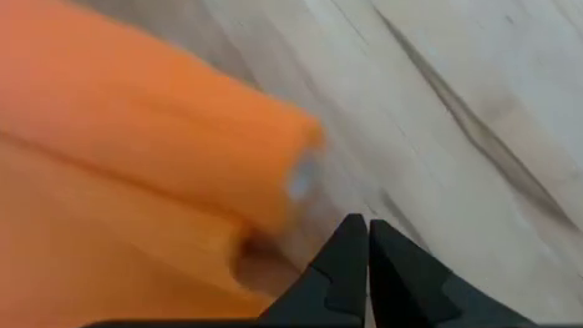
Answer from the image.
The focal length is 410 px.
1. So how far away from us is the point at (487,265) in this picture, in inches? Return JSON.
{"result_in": 4.8}
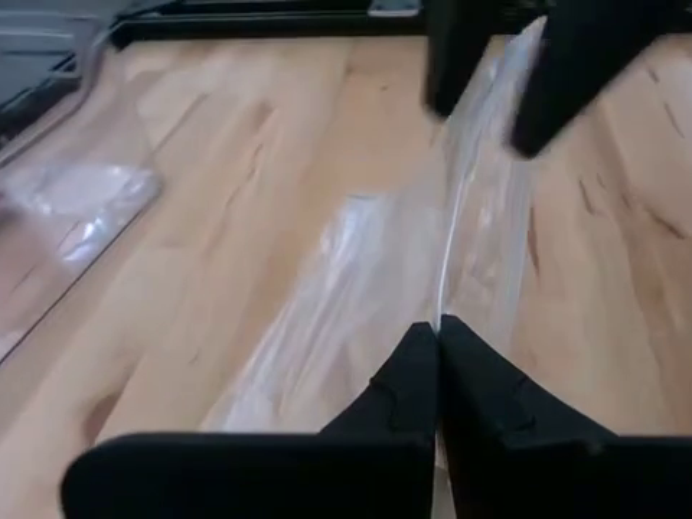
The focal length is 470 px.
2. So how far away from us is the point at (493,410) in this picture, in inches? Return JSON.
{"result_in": 2.5}
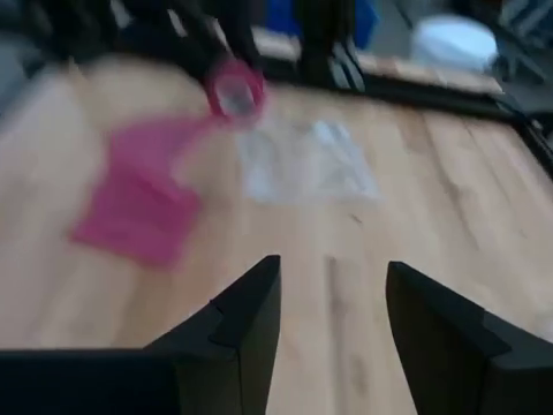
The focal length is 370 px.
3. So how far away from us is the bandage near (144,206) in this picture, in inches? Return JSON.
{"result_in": 14.6}
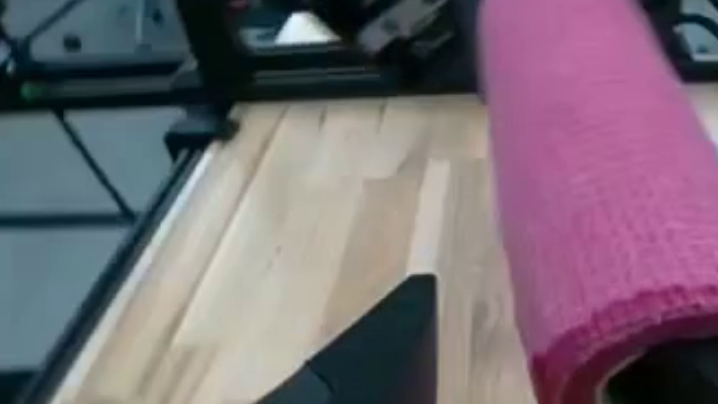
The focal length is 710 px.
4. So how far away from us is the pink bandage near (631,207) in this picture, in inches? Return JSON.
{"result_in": 3.5}
